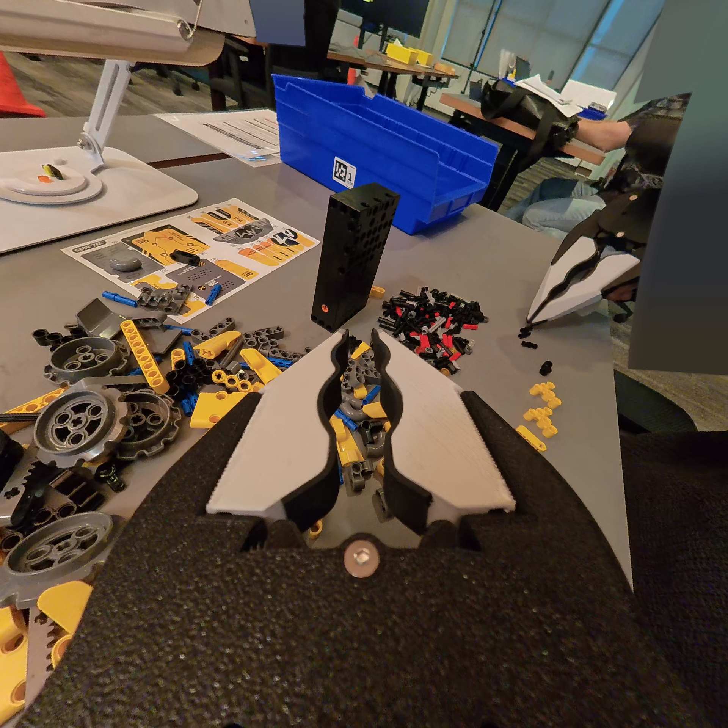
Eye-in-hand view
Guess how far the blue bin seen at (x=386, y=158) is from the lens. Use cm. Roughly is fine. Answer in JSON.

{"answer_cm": 38}

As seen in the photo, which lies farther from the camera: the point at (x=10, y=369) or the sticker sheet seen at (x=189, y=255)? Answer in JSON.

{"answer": "sticker sheet seen at (x=189, y=255)"}

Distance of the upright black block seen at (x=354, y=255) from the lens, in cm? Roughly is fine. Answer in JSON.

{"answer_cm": 21}

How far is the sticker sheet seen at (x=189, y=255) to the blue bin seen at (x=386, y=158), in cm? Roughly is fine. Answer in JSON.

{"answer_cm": 27}

